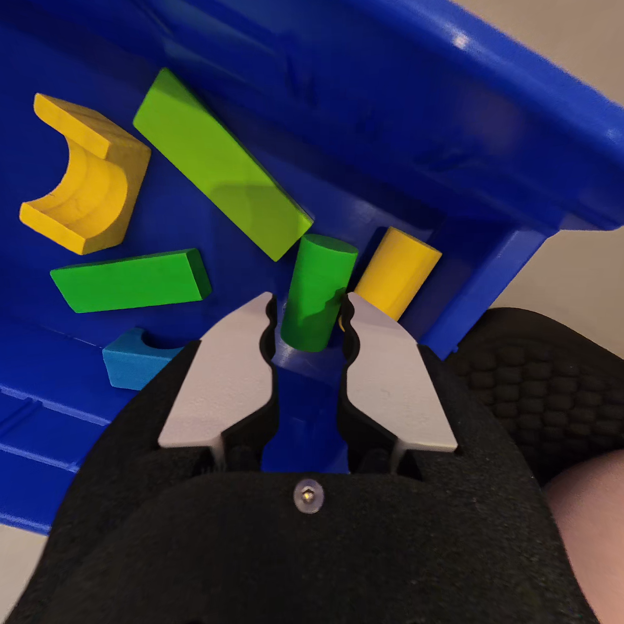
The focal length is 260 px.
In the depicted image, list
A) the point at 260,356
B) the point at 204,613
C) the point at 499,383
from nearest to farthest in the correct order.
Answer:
1. the point at 204,613
2. the point at 260,356
3. the point at 499,383

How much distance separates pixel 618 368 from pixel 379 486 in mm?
210

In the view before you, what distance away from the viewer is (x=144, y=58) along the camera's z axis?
0.121m

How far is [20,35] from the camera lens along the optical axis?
0.121 meters

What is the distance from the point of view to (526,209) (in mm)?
86

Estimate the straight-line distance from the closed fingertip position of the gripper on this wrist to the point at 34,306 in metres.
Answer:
0.201

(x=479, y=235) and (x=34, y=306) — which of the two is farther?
(x=34, y=306)

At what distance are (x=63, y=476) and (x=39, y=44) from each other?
21.1 centimetres

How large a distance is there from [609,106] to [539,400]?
18.9cm

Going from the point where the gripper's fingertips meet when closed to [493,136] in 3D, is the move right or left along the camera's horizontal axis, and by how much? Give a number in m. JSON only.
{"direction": "right", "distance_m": 0.041}

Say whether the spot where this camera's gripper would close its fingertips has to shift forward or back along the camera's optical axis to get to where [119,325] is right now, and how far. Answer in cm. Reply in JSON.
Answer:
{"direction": "forward", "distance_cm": 4.4}

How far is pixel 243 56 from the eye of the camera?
0.242 ft

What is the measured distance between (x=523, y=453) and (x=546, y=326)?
4.14 inches

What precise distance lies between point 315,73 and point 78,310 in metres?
0.190

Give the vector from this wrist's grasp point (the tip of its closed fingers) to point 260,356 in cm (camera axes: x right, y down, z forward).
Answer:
(-1.6, 2.2, -5.7)

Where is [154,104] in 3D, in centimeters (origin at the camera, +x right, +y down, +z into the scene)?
(-6.8, -8.9, 11.2)

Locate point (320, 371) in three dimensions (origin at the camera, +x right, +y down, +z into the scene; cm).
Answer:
(0.6, 4.5, 19.5)

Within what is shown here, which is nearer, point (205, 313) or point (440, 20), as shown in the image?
point (440, 20)

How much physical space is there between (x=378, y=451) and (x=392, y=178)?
0.116 meters

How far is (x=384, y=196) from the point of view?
14.0 cm

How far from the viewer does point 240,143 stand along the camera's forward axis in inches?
5.00

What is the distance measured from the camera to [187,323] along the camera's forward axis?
0.602 ft

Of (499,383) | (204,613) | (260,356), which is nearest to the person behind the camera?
(204,613)

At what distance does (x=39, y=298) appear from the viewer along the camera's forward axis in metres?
0.183

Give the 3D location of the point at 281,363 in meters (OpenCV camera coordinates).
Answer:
(-0.022, 0.038, 0.194)

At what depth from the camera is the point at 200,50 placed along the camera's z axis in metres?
0.083
